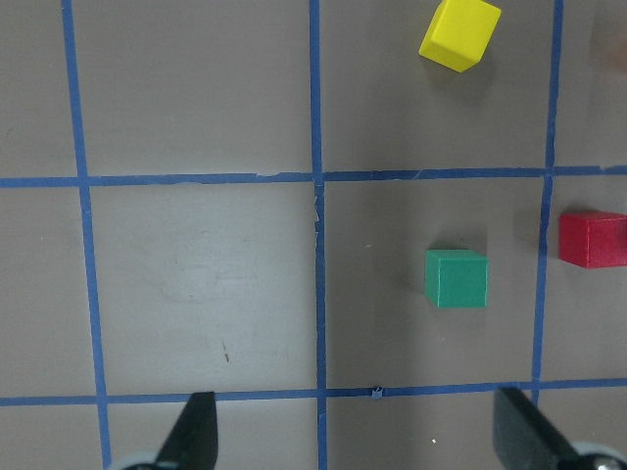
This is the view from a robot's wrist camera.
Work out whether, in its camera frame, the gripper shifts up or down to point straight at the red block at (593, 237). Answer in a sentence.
It has to go up to point at the red block at (593, 237).
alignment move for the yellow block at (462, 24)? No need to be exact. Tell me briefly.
Adjust 12 cm right and 22 cm up.
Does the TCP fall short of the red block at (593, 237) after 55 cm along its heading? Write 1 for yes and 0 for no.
0
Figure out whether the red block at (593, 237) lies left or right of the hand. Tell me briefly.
Going by the photo, right.
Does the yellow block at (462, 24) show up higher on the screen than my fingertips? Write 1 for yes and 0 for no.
1.
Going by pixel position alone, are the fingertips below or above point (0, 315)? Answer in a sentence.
The fingertips appear below point (0, 315) in the image.
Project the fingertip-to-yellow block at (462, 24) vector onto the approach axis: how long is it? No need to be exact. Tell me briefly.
Still 26 cm.
